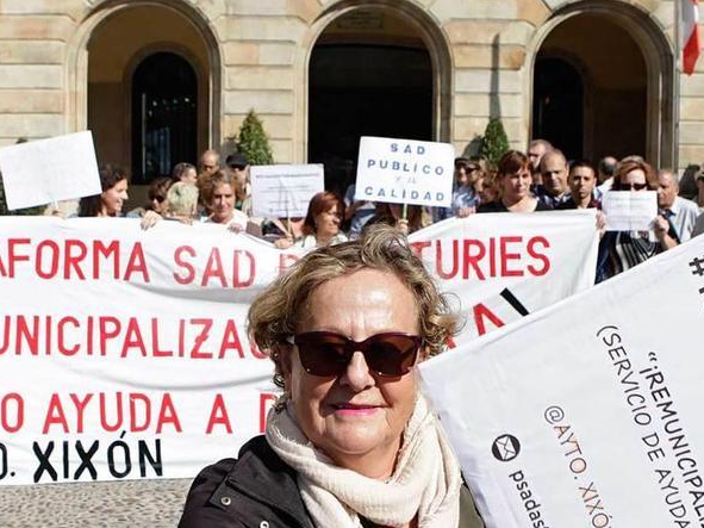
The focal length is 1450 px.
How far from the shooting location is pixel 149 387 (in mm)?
8244

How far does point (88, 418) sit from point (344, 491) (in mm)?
6013

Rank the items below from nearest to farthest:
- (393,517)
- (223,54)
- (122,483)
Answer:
1. (393,517)
2. (122,483)
3. (223,54)

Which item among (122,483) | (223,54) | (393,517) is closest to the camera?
(393,517)

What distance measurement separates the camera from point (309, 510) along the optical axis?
2.32m

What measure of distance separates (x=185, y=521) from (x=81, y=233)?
20.3 feet

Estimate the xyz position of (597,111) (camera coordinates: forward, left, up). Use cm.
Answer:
(2432, -413, 257)

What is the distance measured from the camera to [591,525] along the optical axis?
3560 millimetres

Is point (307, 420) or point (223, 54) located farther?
point (223, 54)

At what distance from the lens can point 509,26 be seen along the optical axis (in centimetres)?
2051

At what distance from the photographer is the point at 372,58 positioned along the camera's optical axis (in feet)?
81.1

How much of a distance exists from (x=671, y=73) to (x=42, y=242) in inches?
551

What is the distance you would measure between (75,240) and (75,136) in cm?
132

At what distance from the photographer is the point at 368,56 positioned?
2469cm

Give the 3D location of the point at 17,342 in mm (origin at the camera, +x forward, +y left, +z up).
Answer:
(8198, 1872, -440)

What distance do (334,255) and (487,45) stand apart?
60.2 ft

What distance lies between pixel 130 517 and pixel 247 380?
1289mm

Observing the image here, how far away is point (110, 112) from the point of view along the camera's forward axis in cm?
2423

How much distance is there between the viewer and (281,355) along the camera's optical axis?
2.57 meters

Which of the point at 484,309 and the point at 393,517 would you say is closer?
the point at 393,517

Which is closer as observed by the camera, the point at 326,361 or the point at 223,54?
the point at 326,361

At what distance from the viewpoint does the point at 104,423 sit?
26.8 feet

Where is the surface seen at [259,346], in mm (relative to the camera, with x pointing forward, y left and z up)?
(2639, 168, -149)
